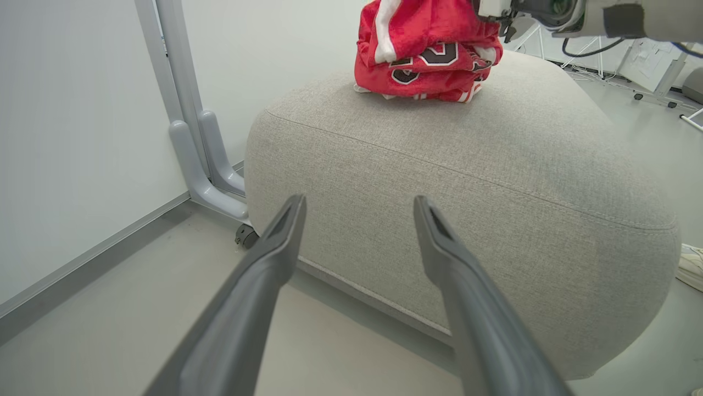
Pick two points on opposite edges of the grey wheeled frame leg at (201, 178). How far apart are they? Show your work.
Real size ~ 19.0 cm
Edge pixels: (169, 134), (229, 216)
Size in pixels = sqrt((229 - 169)**2 + (216 - 134)**2) = 102 px
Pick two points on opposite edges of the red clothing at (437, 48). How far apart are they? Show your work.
Real size ~ 17.2 cm
Edge pixels: (357, 42), (501, 53)
Size in pixels = sqrt((501 - 357)**2 + (53 - 42)**2) = 144 px
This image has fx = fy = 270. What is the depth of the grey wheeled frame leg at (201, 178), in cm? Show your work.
Depth = focal length * real size / size in pixels = 270 * 19.0 / 102 = 50.3 cm
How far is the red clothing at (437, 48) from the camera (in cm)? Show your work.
Depth = focal length * real size / size in pixels = 270 * 17.2 / 144 = 32.2 cm
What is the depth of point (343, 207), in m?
0.321
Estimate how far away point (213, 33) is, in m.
0.508
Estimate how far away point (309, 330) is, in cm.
43.1
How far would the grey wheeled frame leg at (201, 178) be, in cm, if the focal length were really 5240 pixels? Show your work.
Depth = focal length * real size / size in pixels = 5240 * 19.0 / 102 = 976.1 cm
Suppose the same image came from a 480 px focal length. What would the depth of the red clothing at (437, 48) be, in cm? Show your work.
Depth = focal length * real size / size in pixels = 480 * 17.2 / 144 = 57.3 cm
